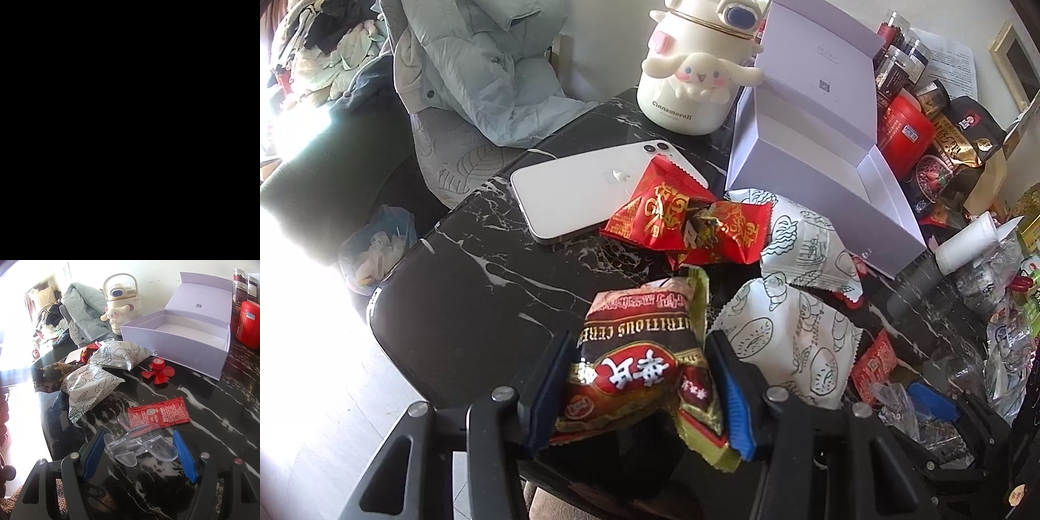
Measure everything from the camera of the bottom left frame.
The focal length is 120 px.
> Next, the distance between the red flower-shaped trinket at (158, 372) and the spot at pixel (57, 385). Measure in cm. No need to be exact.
Straight line: 18 cm.
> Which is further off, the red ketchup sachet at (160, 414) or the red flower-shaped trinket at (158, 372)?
The red flower-shaped trinket is further.
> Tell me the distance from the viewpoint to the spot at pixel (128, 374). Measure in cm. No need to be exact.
About 22 cm from the camera.
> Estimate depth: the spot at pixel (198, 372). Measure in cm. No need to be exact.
Maybe 20 cm.
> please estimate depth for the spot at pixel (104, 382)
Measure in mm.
About 159 mm from the camera.
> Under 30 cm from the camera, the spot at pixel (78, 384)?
Yes.
